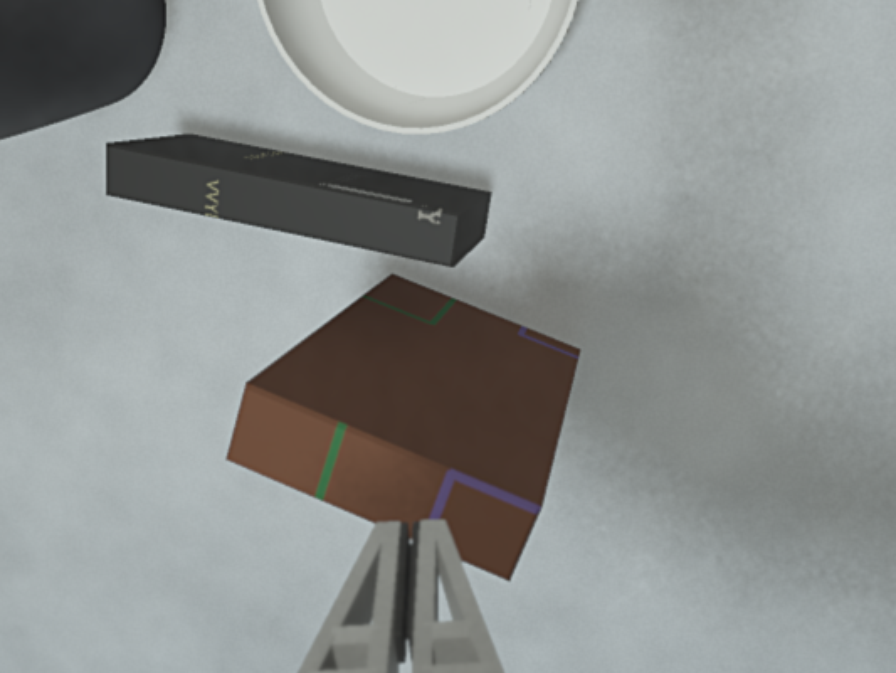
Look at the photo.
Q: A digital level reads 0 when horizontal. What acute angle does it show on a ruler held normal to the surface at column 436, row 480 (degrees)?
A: 89
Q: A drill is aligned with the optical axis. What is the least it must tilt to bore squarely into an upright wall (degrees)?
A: 67
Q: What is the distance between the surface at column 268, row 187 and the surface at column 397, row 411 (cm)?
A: 7.2
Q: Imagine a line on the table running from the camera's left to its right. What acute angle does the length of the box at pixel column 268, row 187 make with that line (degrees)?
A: 8
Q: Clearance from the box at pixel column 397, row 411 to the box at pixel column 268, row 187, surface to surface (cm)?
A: 1.7
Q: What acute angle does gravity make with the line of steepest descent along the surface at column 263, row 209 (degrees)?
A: 90
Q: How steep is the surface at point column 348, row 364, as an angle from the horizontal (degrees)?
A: 90
